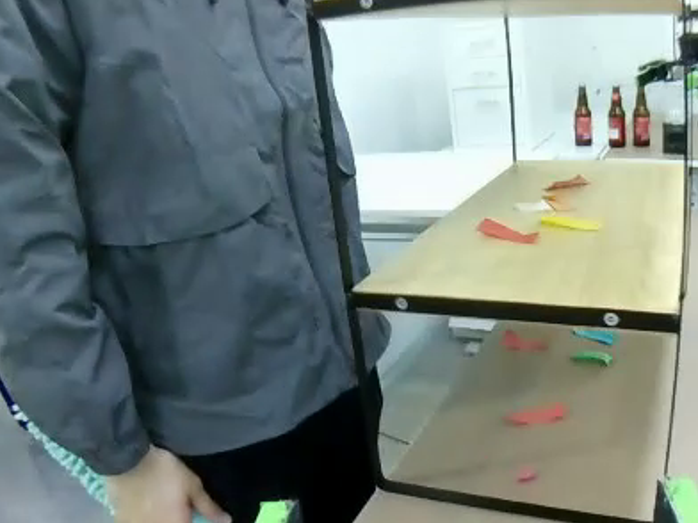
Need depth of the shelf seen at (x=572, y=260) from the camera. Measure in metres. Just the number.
0.395

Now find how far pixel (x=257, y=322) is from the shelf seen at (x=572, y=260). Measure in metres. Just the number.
0.311

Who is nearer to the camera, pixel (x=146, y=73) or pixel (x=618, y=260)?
pixel (x=618, y=260)

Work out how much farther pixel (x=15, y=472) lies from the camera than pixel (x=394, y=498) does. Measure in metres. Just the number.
1.507

